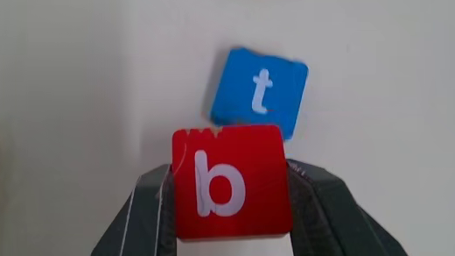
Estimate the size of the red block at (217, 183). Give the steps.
True size: about 3.1 cm
Endpoints: (175, 186), (287, 179)
Size in pixels = sqrt((287 - 175)^2 + (186 - 179)^2) = 112 px
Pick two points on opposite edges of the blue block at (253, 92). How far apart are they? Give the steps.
True size: about 3.2 cm
Endpoints: (219, 84), (300, 103)
Size in pixels = sqrt((300 - 219)^2 + (103 - 84)^2) = 83 px
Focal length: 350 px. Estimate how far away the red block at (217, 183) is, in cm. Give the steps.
Depth = focal length * true size / size in pixels = 350 * 3.1 / 112 = 9.7 cm
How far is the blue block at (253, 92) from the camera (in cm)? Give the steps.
Depth = focal length * true size / size in pixels = 350 * 3.2 / 83 = 13.5 cm
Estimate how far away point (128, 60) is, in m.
0.137
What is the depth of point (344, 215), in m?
0.067
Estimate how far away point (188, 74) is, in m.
0.137
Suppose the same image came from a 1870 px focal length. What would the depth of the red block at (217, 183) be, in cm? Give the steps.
Depth = focal length * true size / size in pixels = 1870 * 3.1 / 112 = 51.8 cm
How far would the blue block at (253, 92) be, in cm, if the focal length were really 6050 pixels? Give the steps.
Depth = focal length * true size / size in pixels = 6050 * 3.2 / 83 = 233.3 cm
